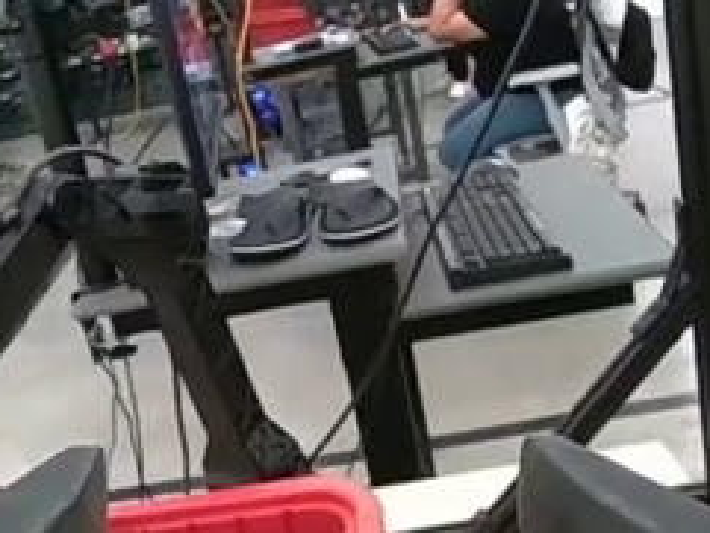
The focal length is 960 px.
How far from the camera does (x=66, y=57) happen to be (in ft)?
4.520

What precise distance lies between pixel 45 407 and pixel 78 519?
11.615 feet

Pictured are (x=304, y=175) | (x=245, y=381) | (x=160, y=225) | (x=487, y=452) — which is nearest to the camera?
(x=160, y=225)

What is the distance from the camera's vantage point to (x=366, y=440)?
1.353 m

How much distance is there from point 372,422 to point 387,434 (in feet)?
0.090

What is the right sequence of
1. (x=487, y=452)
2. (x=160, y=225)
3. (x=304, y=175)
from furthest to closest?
(x=487, y=452)
(x=304, y=175)
(x=160, y=225)

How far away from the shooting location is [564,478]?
0.096 metres

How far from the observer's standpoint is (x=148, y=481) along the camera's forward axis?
2.817 m

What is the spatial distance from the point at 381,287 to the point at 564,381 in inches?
71.45

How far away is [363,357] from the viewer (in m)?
1.293

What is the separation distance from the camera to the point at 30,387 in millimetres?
3607

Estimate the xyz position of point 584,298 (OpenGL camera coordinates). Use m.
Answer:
(0.282, -0.042, -1.249)

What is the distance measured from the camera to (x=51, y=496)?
0.281 feet

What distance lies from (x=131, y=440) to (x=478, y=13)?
6.361 feet

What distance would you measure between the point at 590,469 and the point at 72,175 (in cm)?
53.3

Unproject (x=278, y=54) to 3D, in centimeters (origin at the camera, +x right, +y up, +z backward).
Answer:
(-31.1, 82.6, -376.2)

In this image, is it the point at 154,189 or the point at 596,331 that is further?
the point at 596,331

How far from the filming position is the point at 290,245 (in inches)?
51.07

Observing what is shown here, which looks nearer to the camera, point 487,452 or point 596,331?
point 487,452

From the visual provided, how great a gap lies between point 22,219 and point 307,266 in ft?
2.319

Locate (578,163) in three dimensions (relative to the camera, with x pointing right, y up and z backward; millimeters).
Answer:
(376, 175, -1723)

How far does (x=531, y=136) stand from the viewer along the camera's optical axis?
3.518m

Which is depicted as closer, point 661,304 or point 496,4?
point 661,304
